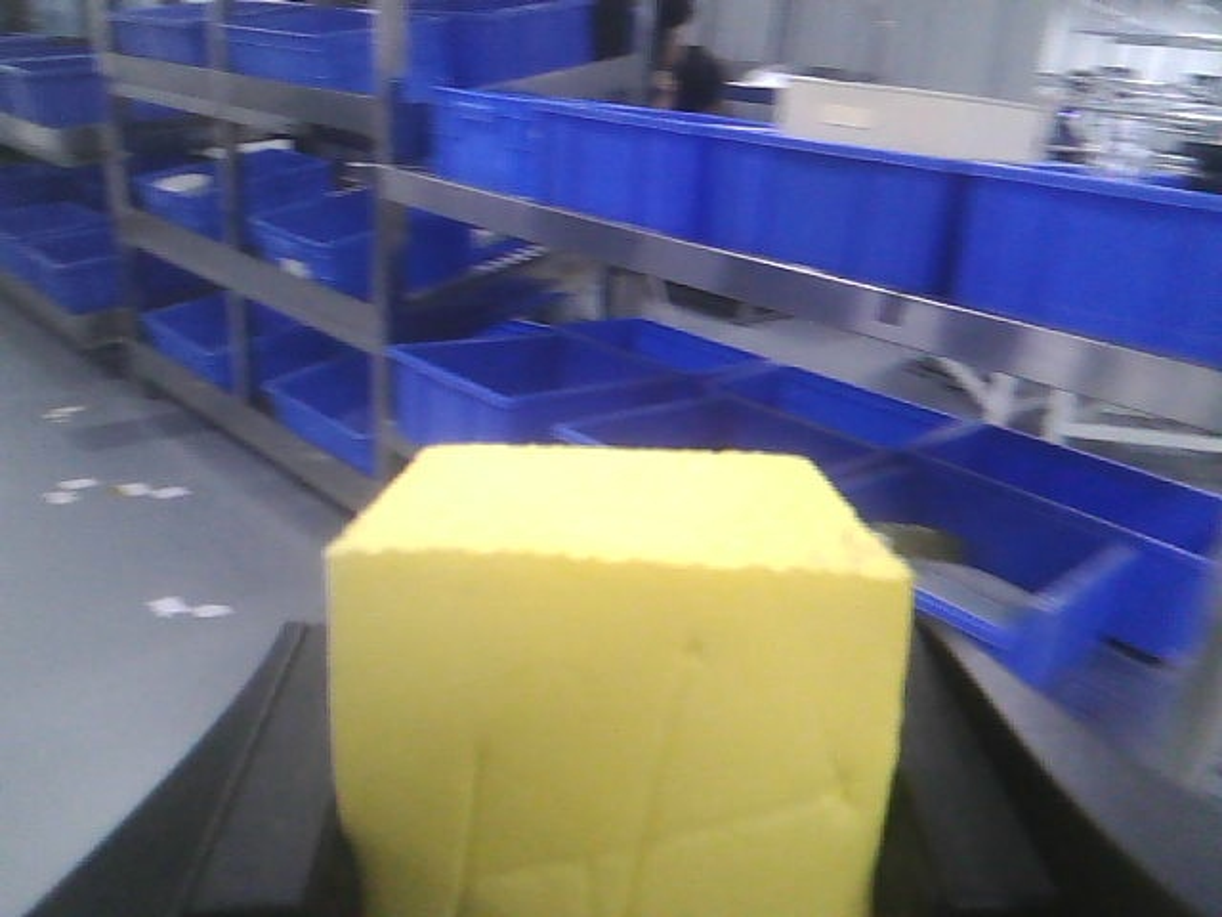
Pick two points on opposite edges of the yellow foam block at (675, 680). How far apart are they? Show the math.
True span ≈ 5.0 cm
Endpoints: (329, 680), (904, 680)
Span in pixels = 904 - 329 = 575 px
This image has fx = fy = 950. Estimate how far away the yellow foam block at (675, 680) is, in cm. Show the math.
Distance = focal length * true span / span in pixels = 950 * 5.0 / 575 = 8.3 cm
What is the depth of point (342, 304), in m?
2.05
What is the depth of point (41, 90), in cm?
291.8
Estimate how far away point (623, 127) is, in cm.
145.3
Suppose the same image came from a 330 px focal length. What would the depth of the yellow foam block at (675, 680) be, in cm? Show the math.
Distance = focal length * true span / span in pixels = 330 * 5.0 / 575 = 2.9 cm
